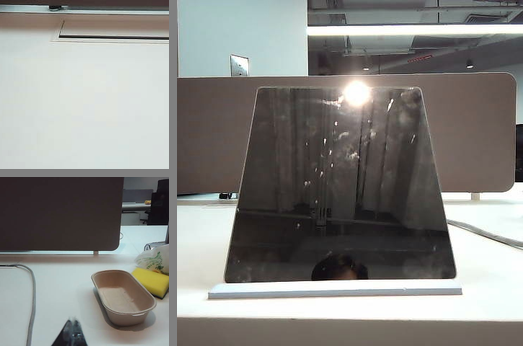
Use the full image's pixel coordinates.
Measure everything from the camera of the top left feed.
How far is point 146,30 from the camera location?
61.8cm

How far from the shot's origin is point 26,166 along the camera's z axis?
0.32m

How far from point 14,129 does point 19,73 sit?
0.13m

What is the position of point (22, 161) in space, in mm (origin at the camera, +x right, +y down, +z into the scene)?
(-61, 75, 329)

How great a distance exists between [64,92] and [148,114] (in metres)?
0.11

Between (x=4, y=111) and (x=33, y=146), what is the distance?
0.08 meters

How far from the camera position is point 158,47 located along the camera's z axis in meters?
0.55

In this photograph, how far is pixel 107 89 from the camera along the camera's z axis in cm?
43.9

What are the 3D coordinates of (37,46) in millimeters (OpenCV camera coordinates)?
(-80, -65, 559)

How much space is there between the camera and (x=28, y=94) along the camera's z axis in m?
0.43

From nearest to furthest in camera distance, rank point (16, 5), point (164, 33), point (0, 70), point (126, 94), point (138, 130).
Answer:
1. point (138, 130)
2. point (126, 94)
3. point (0, 70)
4. point (164, 33)
5. point (16, 5)

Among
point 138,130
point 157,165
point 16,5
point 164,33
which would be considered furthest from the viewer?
point 16,5

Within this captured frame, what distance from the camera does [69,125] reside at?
0.38m

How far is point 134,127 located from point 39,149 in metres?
0.11

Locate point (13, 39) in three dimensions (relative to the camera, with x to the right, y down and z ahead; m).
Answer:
(-0.127, -0.081, 0.583)

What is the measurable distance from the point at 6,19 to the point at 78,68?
0.26m

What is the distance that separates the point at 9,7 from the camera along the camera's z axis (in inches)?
27.51

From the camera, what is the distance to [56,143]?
350mm

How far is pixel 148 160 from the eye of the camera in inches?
12.92

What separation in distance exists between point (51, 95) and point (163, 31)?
29.2cm

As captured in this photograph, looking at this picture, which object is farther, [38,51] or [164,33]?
[164,33]

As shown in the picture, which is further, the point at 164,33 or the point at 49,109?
the point at 164,33
